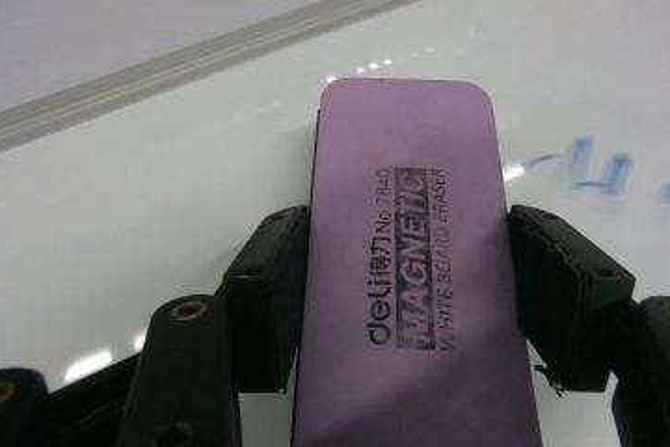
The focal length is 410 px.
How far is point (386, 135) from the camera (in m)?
0.100
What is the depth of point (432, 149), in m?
0.099
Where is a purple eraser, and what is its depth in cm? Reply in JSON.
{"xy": [415, 379], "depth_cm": 7.7}
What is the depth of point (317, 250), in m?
0.087
